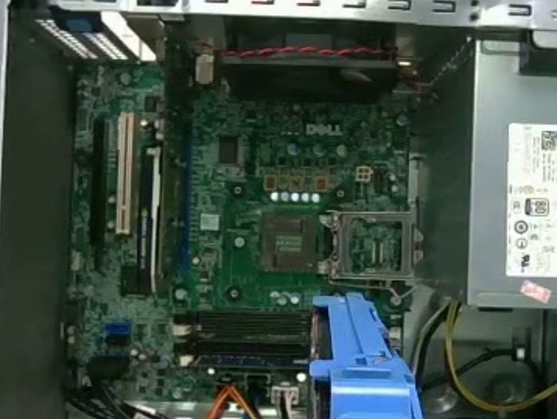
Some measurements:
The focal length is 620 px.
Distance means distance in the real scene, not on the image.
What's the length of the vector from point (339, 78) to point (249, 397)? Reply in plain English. Looks like 22.9 centimetres.
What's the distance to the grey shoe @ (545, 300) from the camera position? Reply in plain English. I can't tell, because I don't see any grey shoe.
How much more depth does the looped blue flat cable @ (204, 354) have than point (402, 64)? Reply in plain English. I can't find the looped blue flat cable in this picture.
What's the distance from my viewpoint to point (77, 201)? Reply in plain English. 45.8 centimetres, roughly.
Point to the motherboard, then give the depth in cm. (280, 229), 45.1 centimetres
